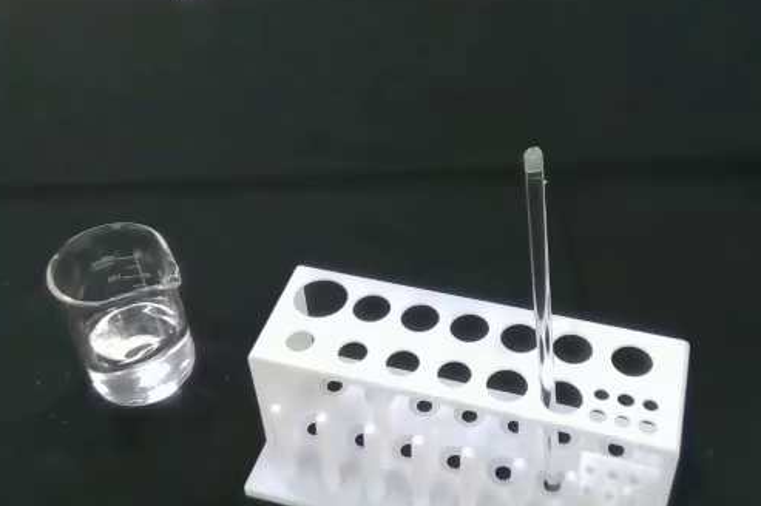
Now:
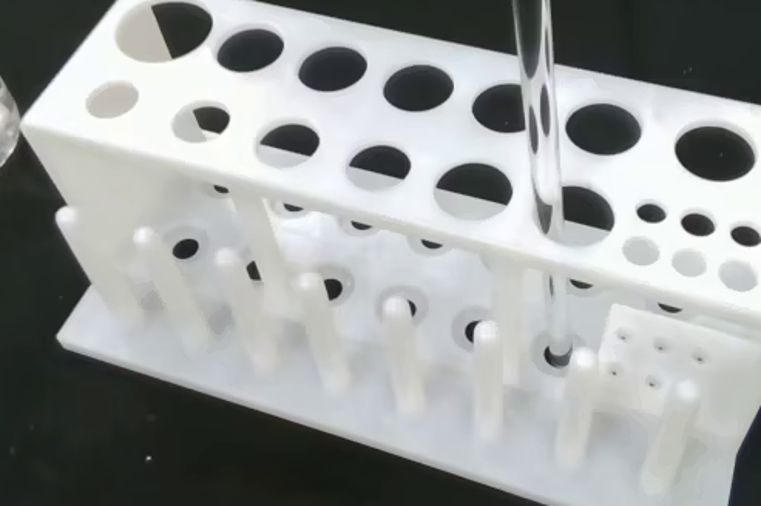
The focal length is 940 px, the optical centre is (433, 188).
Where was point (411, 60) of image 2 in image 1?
[463, 312]
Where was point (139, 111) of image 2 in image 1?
[316, 347]
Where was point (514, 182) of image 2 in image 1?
[527, 380]
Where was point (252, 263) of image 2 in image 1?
[360, 435]
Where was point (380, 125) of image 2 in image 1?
[451, 350]
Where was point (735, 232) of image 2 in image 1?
[645, 403]
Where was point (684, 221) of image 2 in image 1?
[619, 398]
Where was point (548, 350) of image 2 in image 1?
[546, 482]
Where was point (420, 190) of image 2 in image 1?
[479, 386]
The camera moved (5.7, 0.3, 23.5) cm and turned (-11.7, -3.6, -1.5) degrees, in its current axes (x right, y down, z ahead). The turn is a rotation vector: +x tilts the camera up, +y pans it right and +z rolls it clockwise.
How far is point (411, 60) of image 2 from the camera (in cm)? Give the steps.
Match in image 1: (463, 312)
Lens distortion: small
Without the rotation = (463, 312) rotated by (11.7, 3.6, 1.5) degrees = (521, 121)
Shift in x = 521 - 411 = 110 px
Pixels from centre = 521 - 433 = 88 px
Depth = (focal length × move right - pixels from centre × move ahead) / shift = (940 × 5.7 - 88 × 23.5) / 110 = (5358 - 2068) / 110 = 3290 / 110 = 29.9 cm
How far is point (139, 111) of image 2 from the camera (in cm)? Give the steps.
Match in image 1: (316, 347)
Lens distortion: small
Without the rotation = (316, 347) rotated by (11.7, 3.6, 1.5) degrees = (375, 151)
Shift in x = 375 - 139 = 236 px
Pixels from centre = 375 - 433 = -58 px
Depth = (focal length × move right - pixels from centre × move ahead) / shift = (940 × 5.7 - (-58) × 23.5) / 236 = (5358 - (-1363)) / 236 = 6721 / 236 = 28.5 cm
